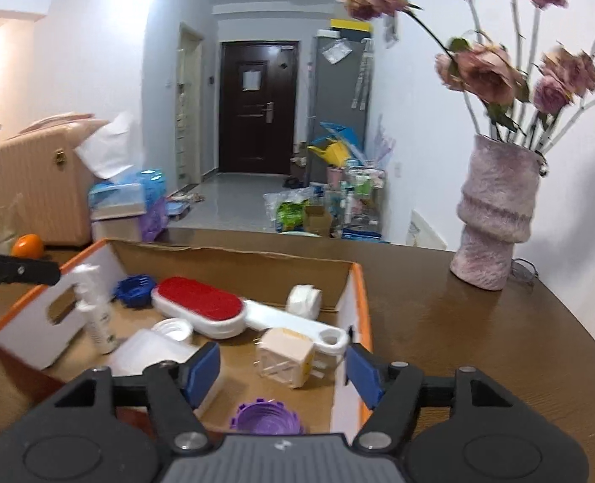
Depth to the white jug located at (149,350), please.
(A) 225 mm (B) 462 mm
(A) 225 mm
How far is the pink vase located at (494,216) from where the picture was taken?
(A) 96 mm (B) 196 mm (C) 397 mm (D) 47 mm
(C) 397 mm
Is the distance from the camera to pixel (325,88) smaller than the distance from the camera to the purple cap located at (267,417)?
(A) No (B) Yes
(A) No
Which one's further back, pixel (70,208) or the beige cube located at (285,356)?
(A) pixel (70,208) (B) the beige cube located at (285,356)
(A) pixel (70,208)
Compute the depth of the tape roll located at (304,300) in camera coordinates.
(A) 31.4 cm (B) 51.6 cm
(A) 31.4 cm
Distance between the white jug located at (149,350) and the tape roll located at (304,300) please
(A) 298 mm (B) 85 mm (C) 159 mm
(C) 159 mm
